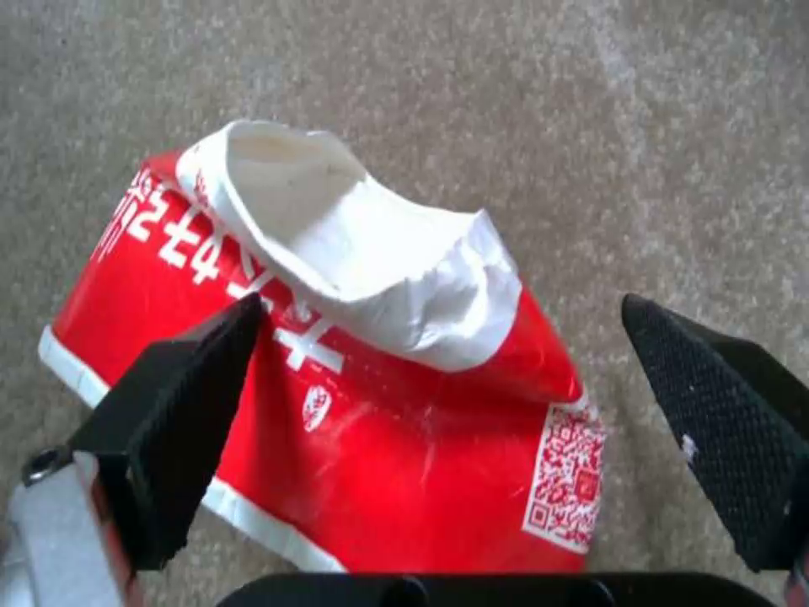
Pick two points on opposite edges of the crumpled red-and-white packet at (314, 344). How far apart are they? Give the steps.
True span ≈ 15.9 cm
Edge pixels: (109, 223), (597, 512)
Span in pixels = √((597 − 109)² + (512 − 223)²) = 567 px
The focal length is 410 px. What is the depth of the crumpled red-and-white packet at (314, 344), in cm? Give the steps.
Distance = focal length × true span ÷ span in pixels = 410 × 15.9 ÷ 567 = 11.5 cm
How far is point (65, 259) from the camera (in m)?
0.154
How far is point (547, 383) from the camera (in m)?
0.099
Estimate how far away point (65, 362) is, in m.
0.121
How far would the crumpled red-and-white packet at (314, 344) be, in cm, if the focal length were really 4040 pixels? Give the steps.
Distance = focal length × true span ÷ span in pixels = 4040 × 15.9 ÷ 567 = 113.3 cm
